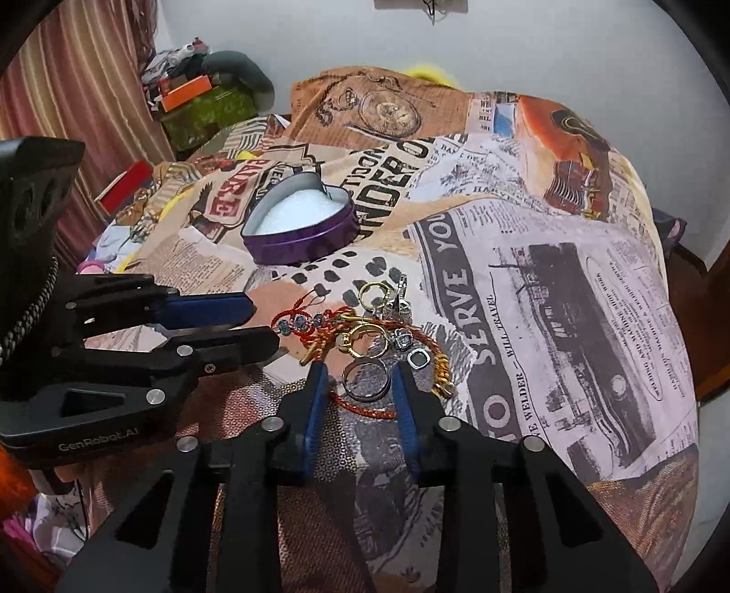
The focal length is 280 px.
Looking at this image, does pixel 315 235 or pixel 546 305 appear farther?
pixel 315 235

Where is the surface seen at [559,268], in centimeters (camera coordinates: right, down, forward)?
(15.3, -2.5, 17.1)

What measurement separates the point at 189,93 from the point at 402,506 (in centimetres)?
169.0

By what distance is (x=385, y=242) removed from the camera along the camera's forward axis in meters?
0.184

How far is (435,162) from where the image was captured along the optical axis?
1.014 feet

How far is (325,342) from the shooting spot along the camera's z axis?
142mm

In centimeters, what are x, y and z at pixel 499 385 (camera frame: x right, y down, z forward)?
(7.0, 4.1, 12.0)

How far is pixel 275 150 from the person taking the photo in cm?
48.1

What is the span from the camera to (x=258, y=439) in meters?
0.069

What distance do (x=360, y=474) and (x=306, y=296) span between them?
0.335 feet

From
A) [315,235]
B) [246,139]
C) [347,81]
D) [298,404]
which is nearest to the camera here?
[298,404]

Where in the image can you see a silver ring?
[366, 378]

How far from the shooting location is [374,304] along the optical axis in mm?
158

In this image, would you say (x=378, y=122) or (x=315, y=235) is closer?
(x=315, y=235)

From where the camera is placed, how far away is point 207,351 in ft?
0.346

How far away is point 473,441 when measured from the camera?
0.069m

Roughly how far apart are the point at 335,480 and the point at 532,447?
72mm

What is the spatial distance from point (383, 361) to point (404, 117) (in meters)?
0.533
